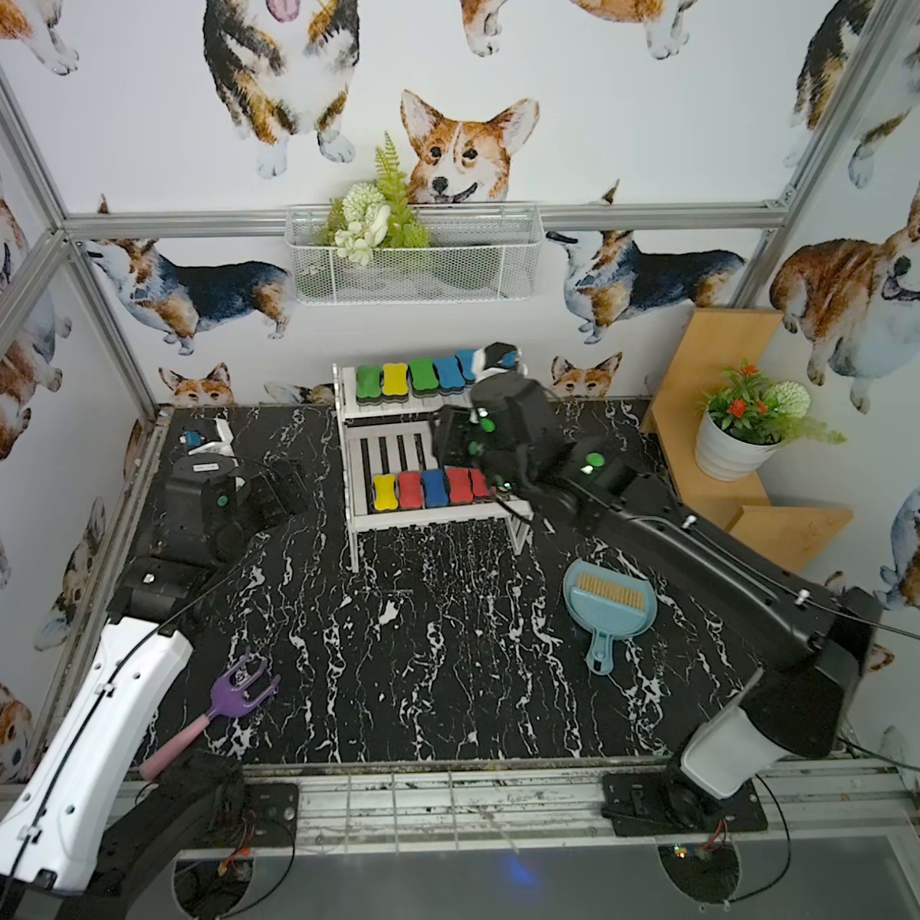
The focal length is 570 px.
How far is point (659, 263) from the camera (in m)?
1.042
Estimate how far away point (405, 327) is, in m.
1.135
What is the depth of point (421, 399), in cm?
86.2
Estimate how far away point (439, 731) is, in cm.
82.2
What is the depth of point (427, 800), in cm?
76.9
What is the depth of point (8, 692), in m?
0.808
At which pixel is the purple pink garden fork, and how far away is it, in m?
(230, 698), 0.852 m
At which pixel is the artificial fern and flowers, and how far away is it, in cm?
(368, 219), 80.5 cm
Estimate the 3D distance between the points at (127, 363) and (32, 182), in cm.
36.1
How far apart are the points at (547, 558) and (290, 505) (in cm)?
52.1
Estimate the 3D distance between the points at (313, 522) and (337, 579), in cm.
12.8
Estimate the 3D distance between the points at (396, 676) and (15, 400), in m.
0.696
